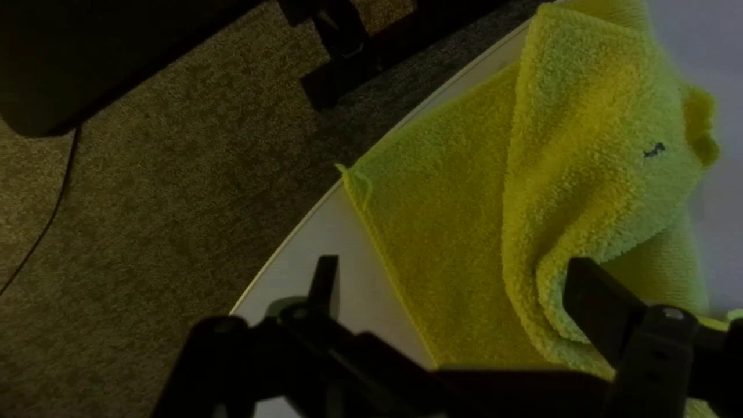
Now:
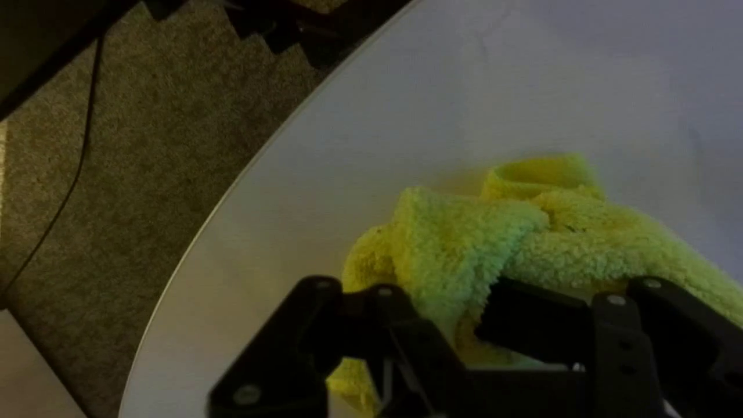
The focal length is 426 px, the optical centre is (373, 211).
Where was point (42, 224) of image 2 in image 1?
[6, 269]
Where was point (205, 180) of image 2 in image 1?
[193, 222]
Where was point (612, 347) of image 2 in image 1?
on the gripper
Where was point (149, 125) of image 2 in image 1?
[137, 165]
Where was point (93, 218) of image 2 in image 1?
[65, 262]
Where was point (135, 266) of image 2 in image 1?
[109, 314]
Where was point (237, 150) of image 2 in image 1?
[230, 190]
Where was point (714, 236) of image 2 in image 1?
out of view
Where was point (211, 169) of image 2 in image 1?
[201, 210]
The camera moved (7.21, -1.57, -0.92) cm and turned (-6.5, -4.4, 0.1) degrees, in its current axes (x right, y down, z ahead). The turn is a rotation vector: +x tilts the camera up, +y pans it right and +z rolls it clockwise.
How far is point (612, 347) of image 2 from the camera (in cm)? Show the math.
Same point in image 1: it moves with the camera, so can't triangulate
Estimated depth ~ 8.9 cm
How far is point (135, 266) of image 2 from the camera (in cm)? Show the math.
Same point in image 1: (109, 314)
Lens distortion: small
Without the rotation = (109, 314) rotated by (6.5, 4.4, -0.1) degrees = (157, 261)
Disparity in x = 157 - 135 = 22 px
Pixels from centre = 157 - 373 = -216 px
Depth = (focal length * move right - pixels from centre * move ahead) / disparity = (426 * 7.21 - (-216) * (-0.92)) / 22 = (3071.46 - 198.72) / 22 = 2872.74 / 22 = 130.6 cm
